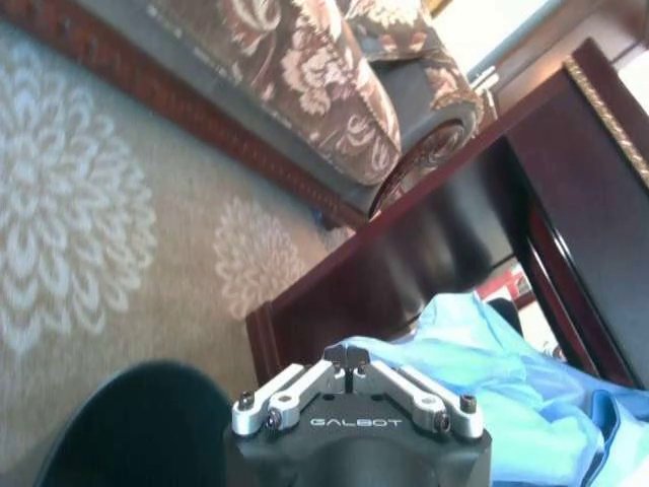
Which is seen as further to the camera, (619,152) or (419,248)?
(419,248)

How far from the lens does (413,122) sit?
1225mm

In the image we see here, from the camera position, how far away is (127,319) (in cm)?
58.8

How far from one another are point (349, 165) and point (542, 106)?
0.534m

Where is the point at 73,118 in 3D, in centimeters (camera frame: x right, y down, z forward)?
(-50.1, -18.8, 64.2)

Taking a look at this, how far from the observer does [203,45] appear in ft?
1.915

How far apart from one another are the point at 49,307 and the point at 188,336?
0.776 ft

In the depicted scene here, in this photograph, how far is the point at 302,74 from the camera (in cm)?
72.6

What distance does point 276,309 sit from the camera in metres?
0.807

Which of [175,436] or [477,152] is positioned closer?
[175,436]

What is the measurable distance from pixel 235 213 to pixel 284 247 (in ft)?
0.728

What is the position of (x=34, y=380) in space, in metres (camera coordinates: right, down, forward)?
(-0.404, 0.139, 0.450)

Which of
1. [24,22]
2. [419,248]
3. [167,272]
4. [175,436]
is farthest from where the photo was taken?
[419,248]

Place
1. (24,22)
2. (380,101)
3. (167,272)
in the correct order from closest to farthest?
1. (24,22)
2. (167,272)
3. (380,101)

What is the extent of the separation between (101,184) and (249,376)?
0.433 meters

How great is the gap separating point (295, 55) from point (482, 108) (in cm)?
96.8

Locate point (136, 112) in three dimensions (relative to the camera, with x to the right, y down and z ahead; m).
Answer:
(-0.458, -0.239, 0.780)

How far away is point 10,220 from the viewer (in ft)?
1.627

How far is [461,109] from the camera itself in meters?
1.268

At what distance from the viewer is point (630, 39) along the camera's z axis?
240.1 centimetres

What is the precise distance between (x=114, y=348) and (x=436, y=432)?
1.933 feet

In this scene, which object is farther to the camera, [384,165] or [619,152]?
[384,165]

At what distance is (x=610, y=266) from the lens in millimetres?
517
